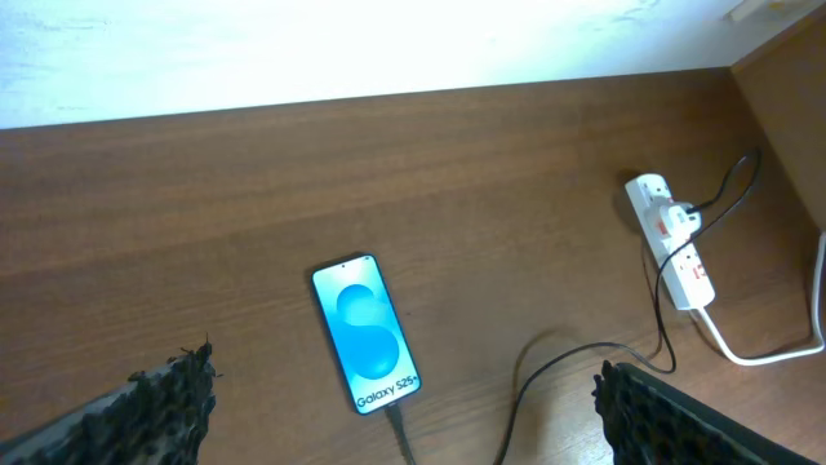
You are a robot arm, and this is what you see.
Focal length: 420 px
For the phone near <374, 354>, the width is 73 mm.
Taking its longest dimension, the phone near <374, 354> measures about 157 mm.
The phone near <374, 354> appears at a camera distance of 446 mm.
